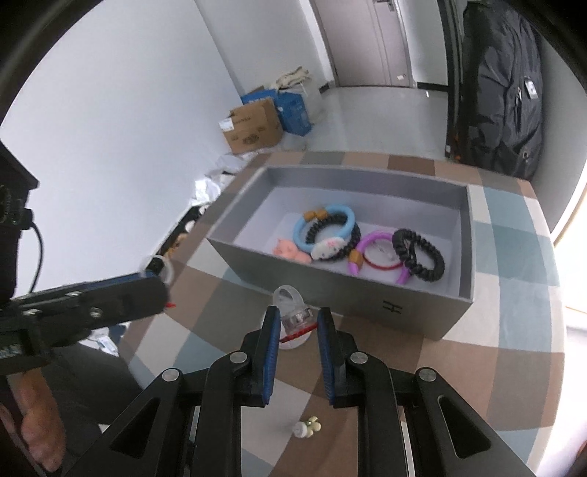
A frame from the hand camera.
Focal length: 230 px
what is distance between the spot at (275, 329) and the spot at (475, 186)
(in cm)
26.6
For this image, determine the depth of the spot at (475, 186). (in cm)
19.9
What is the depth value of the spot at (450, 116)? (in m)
0.687
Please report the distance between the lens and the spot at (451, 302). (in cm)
9.0
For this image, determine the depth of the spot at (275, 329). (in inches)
4.0
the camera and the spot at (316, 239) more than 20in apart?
nope
